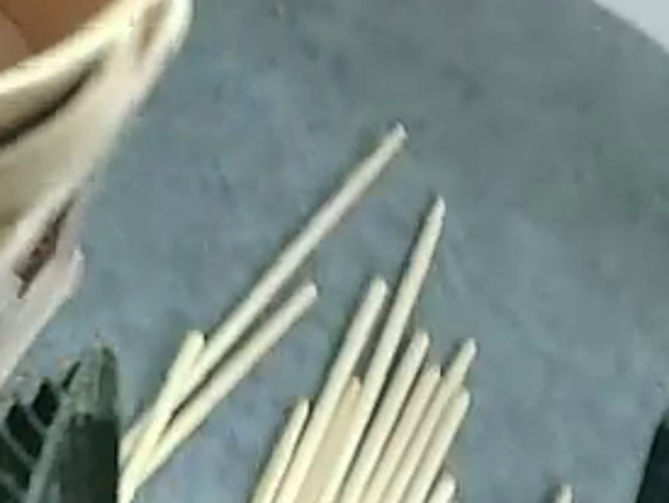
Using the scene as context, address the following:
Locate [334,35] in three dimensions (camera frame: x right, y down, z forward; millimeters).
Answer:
(0, -78, 395)

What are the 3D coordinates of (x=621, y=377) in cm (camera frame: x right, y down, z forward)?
(9.4, 4.1, 38.3)

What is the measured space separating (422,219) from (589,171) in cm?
6.9

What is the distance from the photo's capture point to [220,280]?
0.352 m

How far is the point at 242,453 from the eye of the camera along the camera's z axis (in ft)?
1.104

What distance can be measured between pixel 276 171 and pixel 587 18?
5.70 inches

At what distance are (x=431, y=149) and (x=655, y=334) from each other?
0.097m

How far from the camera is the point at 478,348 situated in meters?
0.371

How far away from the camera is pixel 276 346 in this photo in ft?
1.153

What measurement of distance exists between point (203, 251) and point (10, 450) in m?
0.249

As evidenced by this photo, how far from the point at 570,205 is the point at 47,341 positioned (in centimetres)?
18.9

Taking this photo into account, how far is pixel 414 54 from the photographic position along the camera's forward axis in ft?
1.318

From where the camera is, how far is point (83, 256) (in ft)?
1.119

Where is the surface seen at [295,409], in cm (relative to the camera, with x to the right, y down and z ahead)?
(-1.2, 4.9, 34.5)

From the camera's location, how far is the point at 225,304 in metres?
0.350

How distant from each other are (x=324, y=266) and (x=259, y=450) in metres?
0.065

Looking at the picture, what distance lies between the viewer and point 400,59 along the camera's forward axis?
399mm

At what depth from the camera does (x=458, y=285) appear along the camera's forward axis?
377 mm
